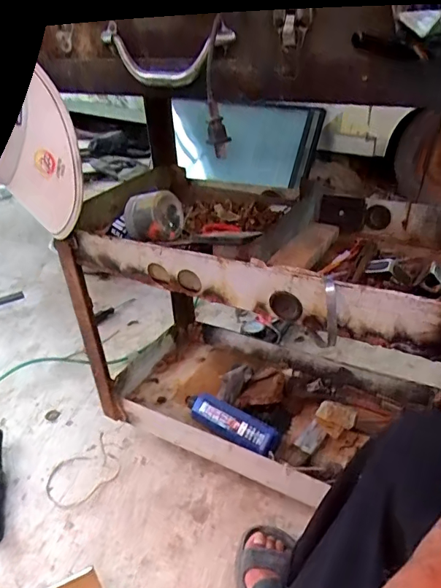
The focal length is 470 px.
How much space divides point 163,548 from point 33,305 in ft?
3.08

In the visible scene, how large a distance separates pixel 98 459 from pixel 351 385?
0.55 m

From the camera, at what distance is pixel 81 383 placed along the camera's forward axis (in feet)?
3.81

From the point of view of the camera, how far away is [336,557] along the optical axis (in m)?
0.46

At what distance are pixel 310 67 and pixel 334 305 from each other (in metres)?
0.27

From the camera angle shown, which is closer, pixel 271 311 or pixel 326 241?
pixel 271 311

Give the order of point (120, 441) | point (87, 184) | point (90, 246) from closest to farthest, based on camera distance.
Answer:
1. point (90, 246)
2. point (120, 441)
3. point (87, 184)

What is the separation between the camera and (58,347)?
129.7 cm

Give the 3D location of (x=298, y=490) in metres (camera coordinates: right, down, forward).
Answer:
(0.128, 0.324, 0.769)

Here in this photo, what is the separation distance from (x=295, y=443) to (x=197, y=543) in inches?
9.51

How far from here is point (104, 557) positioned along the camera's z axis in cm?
79.2

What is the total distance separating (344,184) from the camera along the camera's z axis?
8.244 ft

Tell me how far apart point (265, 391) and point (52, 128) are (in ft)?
1.98

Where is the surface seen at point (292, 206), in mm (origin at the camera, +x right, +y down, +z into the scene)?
(132, -161, 858)

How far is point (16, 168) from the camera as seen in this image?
0.66 metres

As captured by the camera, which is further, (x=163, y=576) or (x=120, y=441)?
(x=120, y=441)

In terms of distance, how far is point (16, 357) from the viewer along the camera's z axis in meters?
1.25

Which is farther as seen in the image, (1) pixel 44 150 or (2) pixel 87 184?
(2) pixel 87 184

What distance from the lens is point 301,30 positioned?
0.45 m

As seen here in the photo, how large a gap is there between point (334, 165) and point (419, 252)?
5.499 feet

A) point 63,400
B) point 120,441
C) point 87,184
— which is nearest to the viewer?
point 120,441

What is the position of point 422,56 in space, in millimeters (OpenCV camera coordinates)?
(181, -213, 420)

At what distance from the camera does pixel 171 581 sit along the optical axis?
29.79 inches
